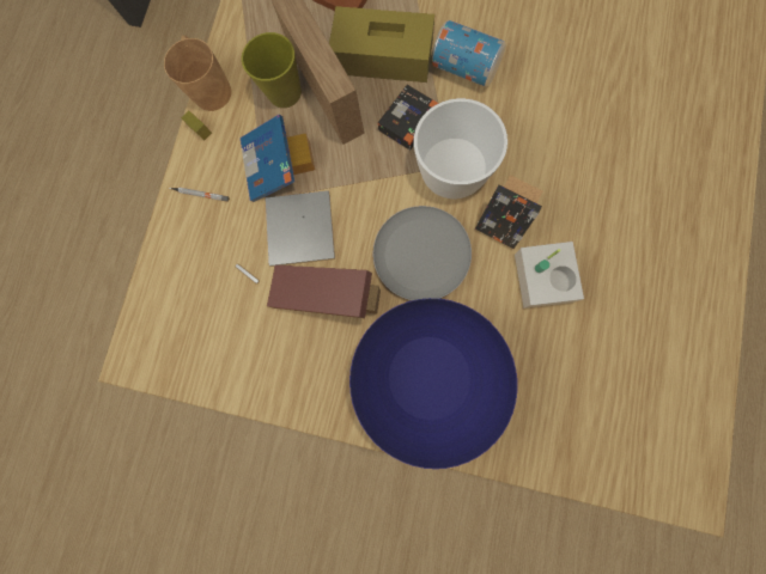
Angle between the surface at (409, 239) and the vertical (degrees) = 90
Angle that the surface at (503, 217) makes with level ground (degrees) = 63
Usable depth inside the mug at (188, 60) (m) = 0.08
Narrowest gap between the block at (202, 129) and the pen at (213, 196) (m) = 0.10
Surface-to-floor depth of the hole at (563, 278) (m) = 0.03
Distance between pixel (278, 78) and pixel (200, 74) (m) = 0.21
